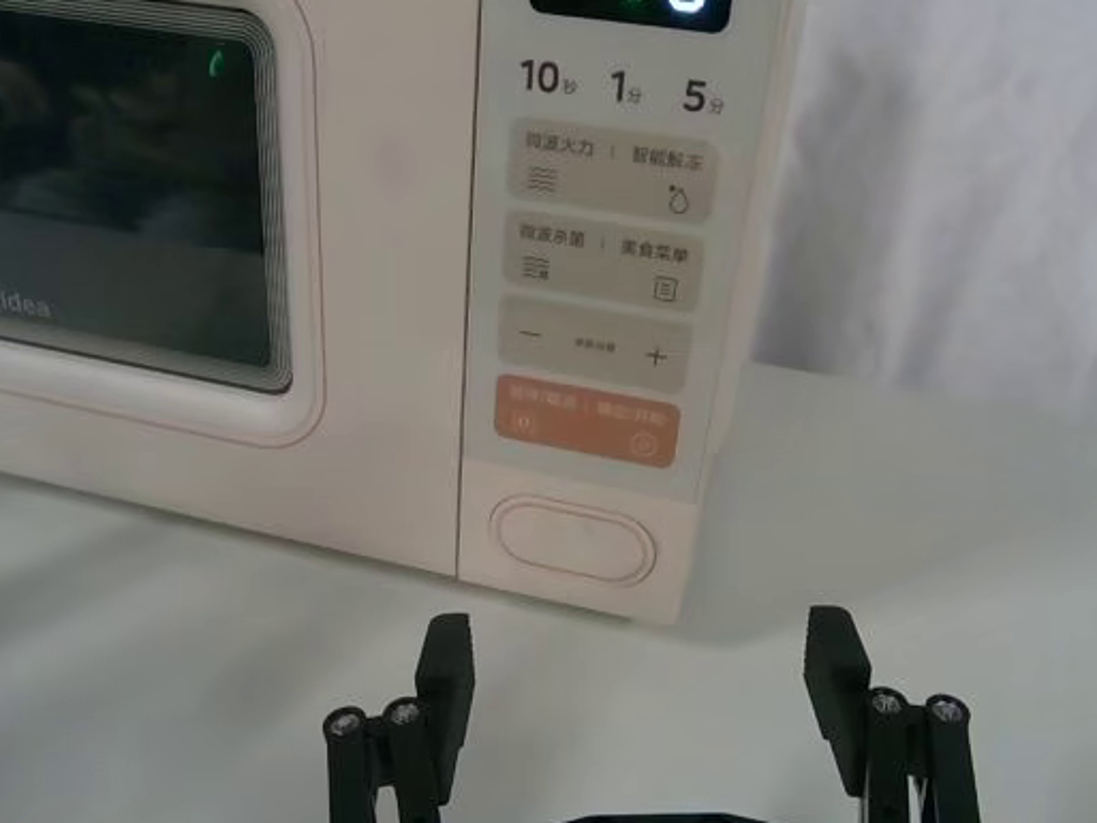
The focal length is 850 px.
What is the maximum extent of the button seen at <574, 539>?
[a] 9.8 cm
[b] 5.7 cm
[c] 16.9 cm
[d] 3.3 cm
[b]
